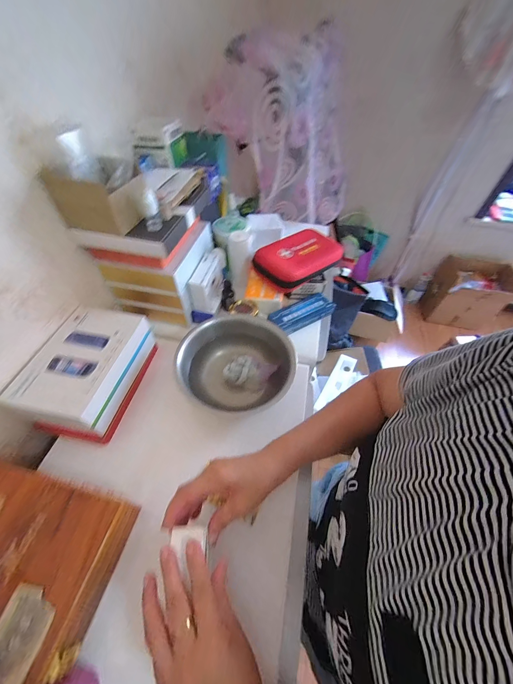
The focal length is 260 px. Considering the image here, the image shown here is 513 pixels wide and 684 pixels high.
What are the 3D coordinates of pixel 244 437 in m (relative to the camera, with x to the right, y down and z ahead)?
(-0.024, 0.200, 0.537)

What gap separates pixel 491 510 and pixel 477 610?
0.195 ft

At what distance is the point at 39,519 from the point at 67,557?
2.30 inches

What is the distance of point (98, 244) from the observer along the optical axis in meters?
0.432

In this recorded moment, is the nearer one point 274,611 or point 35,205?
point 274,611

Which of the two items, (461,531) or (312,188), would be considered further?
(312,188)

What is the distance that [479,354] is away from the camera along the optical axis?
0.245m

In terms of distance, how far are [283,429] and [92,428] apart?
350 mm

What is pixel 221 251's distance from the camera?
2.040 ft

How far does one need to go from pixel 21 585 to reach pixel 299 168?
0.968 meters

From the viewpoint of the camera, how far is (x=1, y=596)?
262 mm

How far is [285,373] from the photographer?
496mm

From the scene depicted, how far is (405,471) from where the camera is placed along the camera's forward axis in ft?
0.786

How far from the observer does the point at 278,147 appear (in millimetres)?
644

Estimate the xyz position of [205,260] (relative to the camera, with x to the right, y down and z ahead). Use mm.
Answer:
(-112, -181, 566)

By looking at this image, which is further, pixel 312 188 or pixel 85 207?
pixel 312 188

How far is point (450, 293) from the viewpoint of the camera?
1.634 metres

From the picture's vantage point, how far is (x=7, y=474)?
331mm

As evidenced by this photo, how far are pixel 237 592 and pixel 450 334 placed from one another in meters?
2.149

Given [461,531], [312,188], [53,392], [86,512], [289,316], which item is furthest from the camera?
[312,188]

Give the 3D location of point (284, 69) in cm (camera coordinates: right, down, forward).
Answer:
(6.5, -64.1, 60.1)

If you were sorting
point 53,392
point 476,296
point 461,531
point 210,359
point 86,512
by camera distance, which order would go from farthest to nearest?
point 476,296 > point 210,359 > point 53,392 > point 86,512 > point 461,531

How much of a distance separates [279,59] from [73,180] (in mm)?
617
